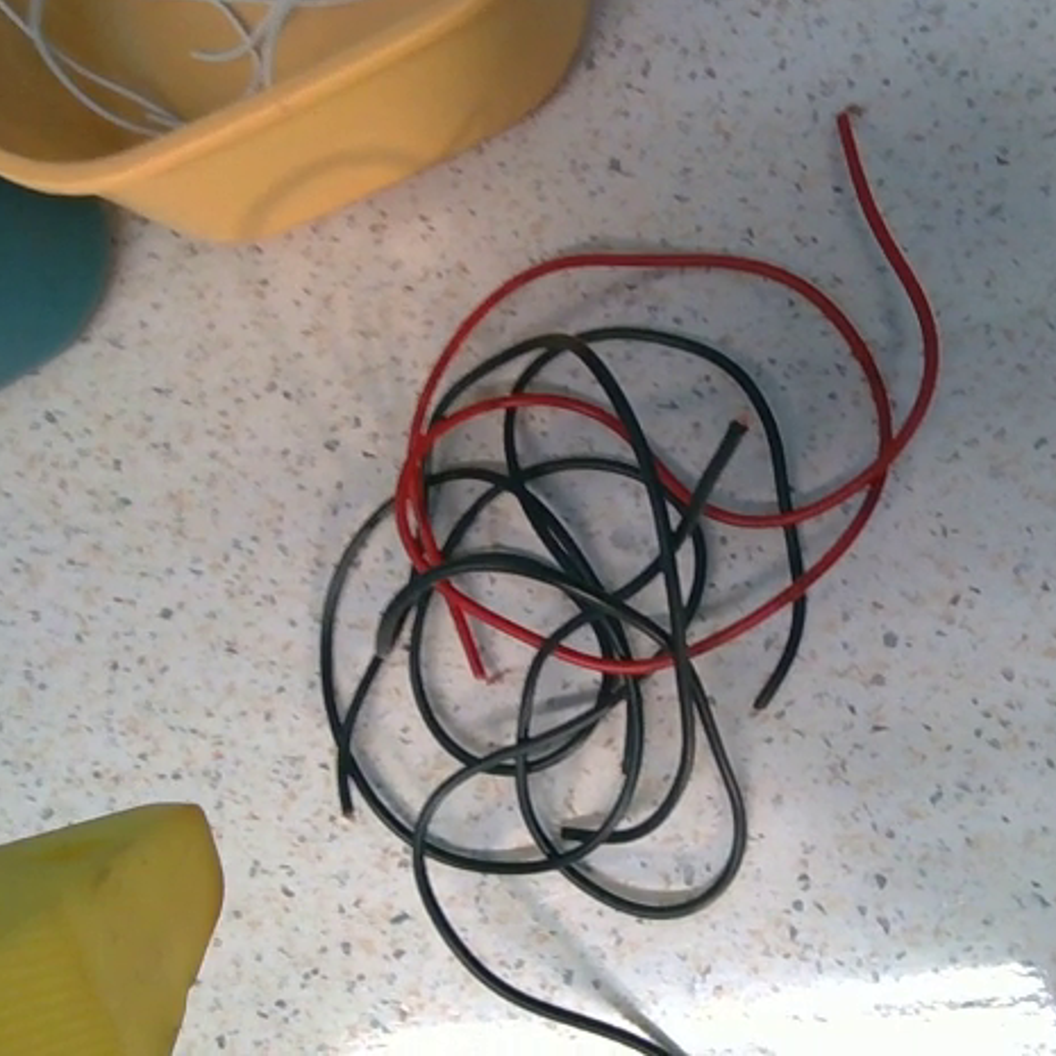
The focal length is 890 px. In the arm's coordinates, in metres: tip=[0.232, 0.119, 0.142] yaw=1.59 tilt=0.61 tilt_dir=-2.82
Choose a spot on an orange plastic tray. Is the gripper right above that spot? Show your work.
Orange plastic tray: pixel (325, 126)
Going straight down, the gripper lands at: (764, 722)
Gap right in the image ≈ -0.091 m
Gap up in the image ≈ 0.137 m
Image right, in the arm's axes = (cos(yaw), sin(yaw)) = (cos(1.59), sin(1.59)) = (-0.019, 1.000)
Image up, in the arm's axes = (-sin(yaw), cos(yaw)) = (-1.000, -0.019)
Move = gap right · image right + gap up · image up = -0.091 · (-0.019, 1.000) + 0.137 · (-1.000, -0.019) = (-0.135, -0.094) m
Target = tip + move = (0.232, 0.119) + (-0.135, -0.094) = (0.097, 0.025) m
Distance to move = √((-0.135)² + (-0.094)²) = 0.165 m
Lined up (within 0.02 m)? 0.165 ≥ 0.02, so no
